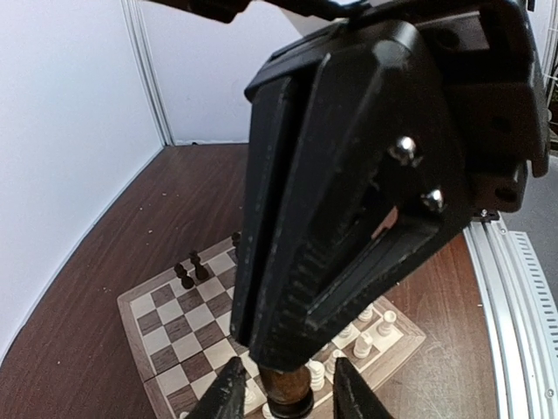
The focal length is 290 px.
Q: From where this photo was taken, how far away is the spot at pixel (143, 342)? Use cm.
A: It's 30.5 centimeters away.
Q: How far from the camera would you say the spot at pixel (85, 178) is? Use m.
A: About 0.527 meters.
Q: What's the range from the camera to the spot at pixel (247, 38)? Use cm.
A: Looks like 59.1 centimeters.
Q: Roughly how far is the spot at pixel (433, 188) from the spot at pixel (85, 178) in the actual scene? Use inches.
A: I get 26.1 inches.
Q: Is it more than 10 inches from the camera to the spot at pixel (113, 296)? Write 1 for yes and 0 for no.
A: 1
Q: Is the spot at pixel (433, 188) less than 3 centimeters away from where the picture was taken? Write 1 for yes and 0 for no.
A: 0
